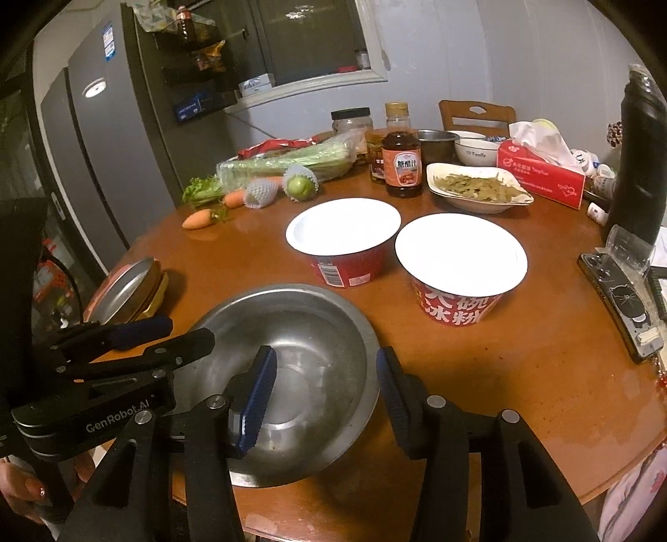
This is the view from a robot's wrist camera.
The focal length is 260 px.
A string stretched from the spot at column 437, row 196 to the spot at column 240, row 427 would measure 40.6 cm.
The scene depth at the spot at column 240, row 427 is 6.8 cm.
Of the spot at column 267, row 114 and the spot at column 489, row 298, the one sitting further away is the spot at column 267, row 114.
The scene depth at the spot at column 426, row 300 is 18.8 cm.
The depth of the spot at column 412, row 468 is 11.9 cm.
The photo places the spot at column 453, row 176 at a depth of 38.0 cm.
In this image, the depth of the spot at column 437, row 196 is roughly 36.8 cm.
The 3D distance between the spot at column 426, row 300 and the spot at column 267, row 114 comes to 146.3 cm.
